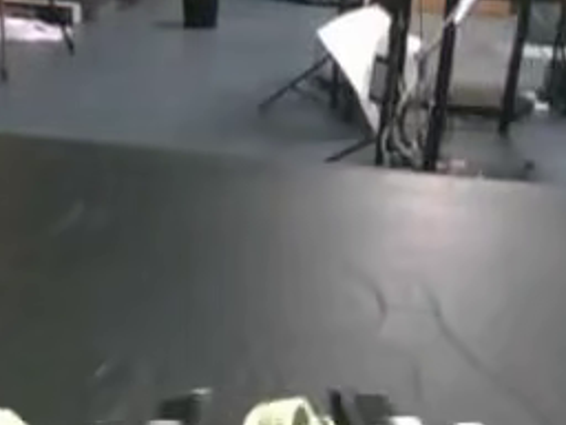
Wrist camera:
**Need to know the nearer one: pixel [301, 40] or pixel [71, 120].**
pixel [71, 120]

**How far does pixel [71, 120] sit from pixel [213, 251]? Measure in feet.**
9.6 ft

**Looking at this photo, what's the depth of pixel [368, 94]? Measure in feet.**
10.6 ft

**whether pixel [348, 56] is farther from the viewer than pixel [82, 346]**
yes

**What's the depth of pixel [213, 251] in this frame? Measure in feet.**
1.4 ft

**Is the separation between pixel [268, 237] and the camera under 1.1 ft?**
no

